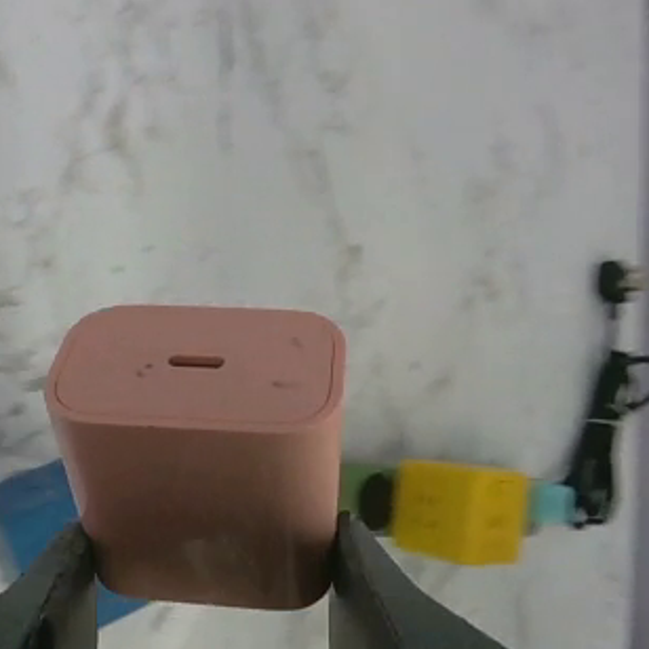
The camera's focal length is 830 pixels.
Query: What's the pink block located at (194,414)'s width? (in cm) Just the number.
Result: 3.9
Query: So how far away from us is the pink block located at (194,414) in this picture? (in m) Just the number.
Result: 0.111
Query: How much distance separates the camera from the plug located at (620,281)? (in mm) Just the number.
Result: 736
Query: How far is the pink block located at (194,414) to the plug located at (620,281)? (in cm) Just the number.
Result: 73.2
